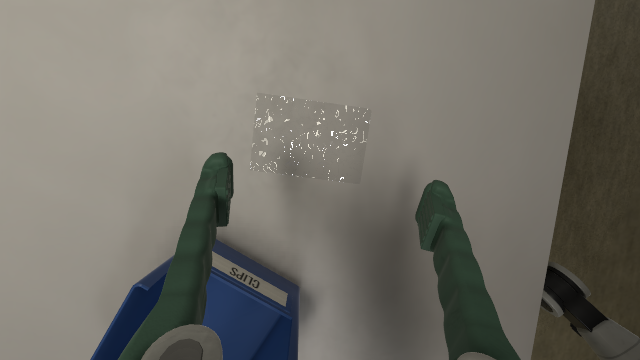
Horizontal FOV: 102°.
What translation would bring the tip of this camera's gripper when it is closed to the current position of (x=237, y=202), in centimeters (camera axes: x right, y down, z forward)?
(-10.7, 2.3, 14.4)

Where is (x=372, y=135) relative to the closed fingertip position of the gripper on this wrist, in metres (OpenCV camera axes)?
(0.058, -0.058, 0.135)

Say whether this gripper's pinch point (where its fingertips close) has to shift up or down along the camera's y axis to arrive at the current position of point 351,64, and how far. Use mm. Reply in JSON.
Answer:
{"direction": "up", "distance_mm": 138}

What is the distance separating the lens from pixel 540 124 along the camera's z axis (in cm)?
31.5

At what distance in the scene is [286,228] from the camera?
1.072ft

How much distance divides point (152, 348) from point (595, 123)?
1.557m

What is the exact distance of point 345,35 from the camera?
294 mm

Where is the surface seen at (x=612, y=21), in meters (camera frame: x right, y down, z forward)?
(1.128, -0.611, 1.002)

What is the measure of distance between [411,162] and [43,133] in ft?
1.429

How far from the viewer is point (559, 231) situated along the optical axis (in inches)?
44.37

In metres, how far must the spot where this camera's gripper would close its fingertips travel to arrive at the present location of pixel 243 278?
0.168

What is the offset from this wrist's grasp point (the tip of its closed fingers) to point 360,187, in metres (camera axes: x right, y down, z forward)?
(0.045, 0.004, 0.145)

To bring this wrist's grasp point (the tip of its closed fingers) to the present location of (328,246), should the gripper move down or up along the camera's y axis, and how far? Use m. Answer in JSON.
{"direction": "down", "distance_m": 0.080}

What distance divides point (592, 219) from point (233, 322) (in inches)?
59.43

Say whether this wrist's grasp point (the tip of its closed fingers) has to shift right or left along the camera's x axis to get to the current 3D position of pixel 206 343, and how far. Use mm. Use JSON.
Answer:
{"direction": "left", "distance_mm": 34}

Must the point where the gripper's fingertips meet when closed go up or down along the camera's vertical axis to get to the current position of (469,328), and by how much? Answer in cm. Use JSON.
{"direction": "down", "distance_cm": 4.3}

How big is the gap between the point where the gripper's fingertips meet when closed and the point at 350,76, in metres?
0.179

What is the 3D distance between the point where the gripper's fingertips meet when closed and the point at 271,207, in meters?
0.162

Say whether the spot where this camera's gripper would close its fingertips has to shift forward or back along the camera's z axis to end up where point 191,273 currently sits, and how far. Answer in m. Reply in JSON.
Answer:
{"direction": "back", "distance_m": 0.091}

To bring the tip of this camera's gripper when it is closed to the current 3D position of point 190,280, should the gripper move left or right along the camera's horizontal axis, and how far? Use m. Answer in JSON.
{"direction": "left", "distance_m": 0.047}
